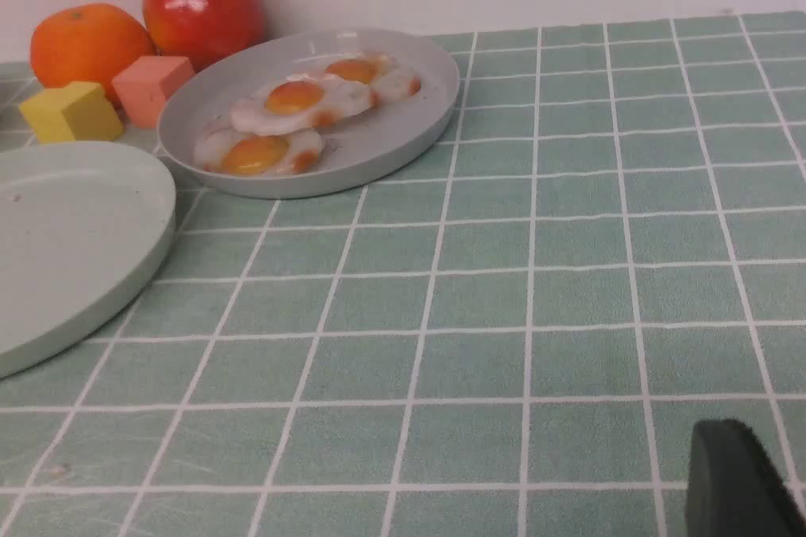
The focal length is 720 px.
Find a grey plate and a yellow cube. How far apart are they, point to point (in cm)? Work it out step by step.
Grey plate: pixel (381, 138), depth: about 45.6 cm
Yellow cube: pixel (69, 114), depth: about 45.5 cm
Gap across the image: about 19.6 cm
Depth gap = 45.6 - 45.5 = 0.1 cm
Straight-line distance = sqrt(gap across the image^2 + depth gap^2) = sqrt(19.6^2 + 0.1^2) = 19.6 cm
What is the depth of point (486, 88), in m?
0.498
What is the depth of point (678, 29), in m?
0.534
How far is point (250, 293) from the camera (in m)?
0.364
